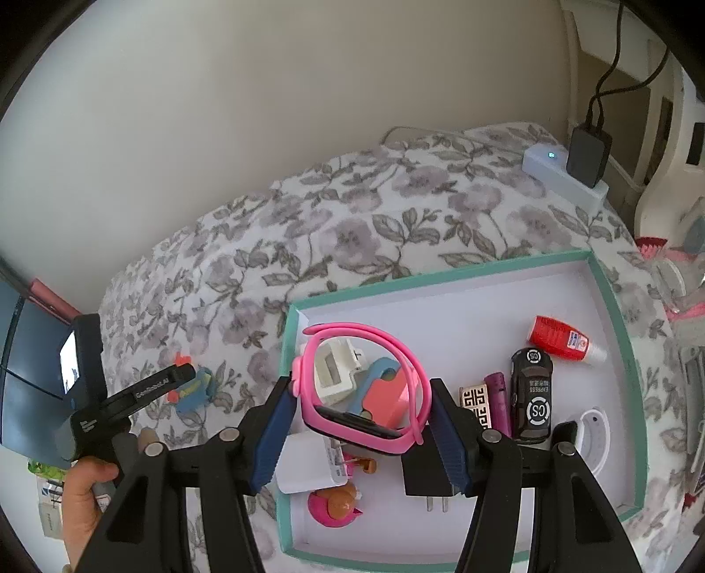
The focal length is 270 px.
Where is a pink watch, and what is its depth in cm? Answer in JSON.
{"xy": [346, 426], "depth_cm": 10.3}
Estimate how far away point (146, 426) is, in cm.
29.9
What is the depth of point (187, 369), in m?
0.250
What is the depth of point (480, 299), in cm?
22.4
